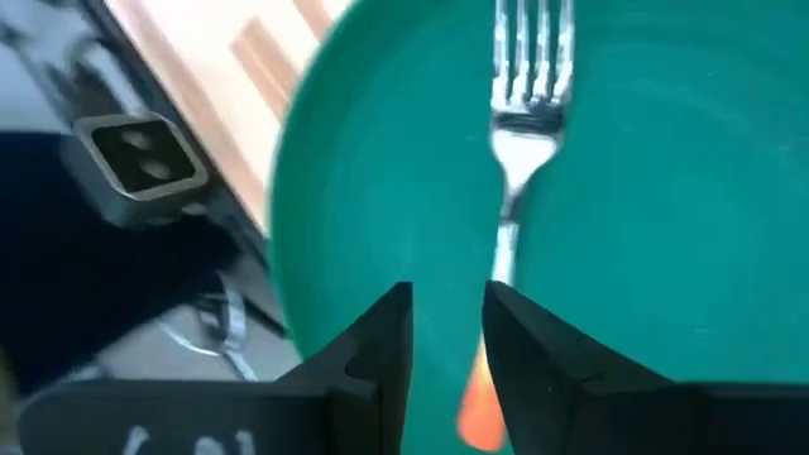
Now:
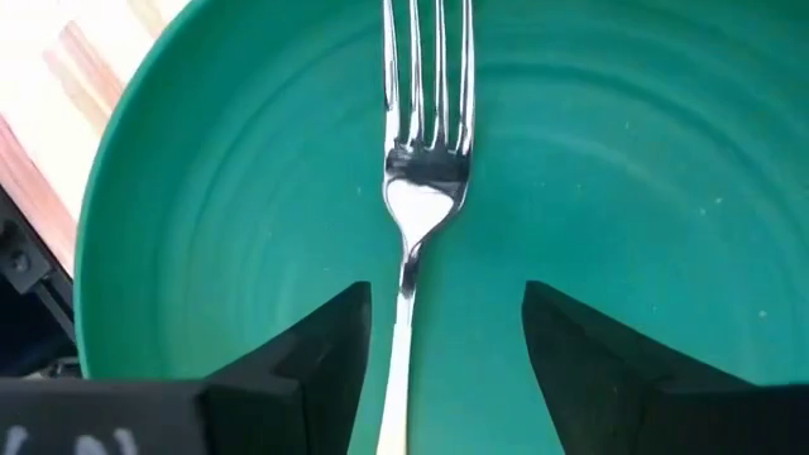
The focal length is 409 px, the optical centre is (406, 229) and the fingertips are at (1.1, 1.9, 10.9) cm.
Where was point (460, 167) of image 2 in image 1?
[560, 115]
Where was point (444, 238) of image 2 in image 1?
[545, 175]
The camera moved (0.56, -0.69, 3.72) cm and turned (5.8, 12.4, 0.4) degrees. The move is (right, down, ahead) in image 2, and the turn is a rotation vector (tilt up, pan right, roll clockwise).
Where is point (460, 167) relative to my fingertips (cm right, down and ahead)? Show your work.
Match in image 1: (560, 115)
Lens distortion: small
With the camera's turn undone = (560, 115) rotated by (-5.8, -12.4, -0.4) degrees = (462, 163)
Parallax in y = 163 - 167 = -4 px, too small to triangulate
Depth by eye ≈ 12.1 cm
Right of the camera = (x - centre x) * depth / focal length = (460 - 406) * 12.1 / 409 = 1.6 cm
Down from the camera = (y - centre y) * depth / focal length = (167 - 229) * 12.1 / 409 = -1.8 cm
Offset = (right, down, depth) - fingertips = (1.6, -1.8, 12.1) - (1.1, 1.9, 10.9) = (0.5, -3.7, 1.2) cm
If I closed now, would that point be between the fingertips? no
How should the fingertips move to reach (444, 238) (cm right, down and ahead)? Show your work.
Match in image 1: (545, 175)
Lens distortion: small
With the camera's turn undone = (545, 175) rotated by (-5.8, -12.4, -0.4) degrees = (451, 218)
Parallax in y = 218 - 238 = -20 px
Pixels from centre = 218 - 229 = -11 px
Depth = (focal length * move down - pixels from centre * move ahead) / parallax = (409 * (-0.69) - (-11) * 3.72) / (-20) = (-282.21 - (-40.92)) / (-20) = -241.29 / (-20) = 12.1 cm
Right of the camera = (x - centre x) * depth / focal length = (444 - 406) * 12.1 / 409 = 1.1 cm
Down from the camera = (y - centre y) * depth / focal length = (238 - 229) * 12.1 / 409 = 0.3 cm
Offset = (right, down, depth) - fingertips = (1.1, 0.3, 12.1) - (1.1, 1.9, 10.9) = (0.0, -1.6, 1.2) cm
If I closed now, would that point be between the fingertips? no
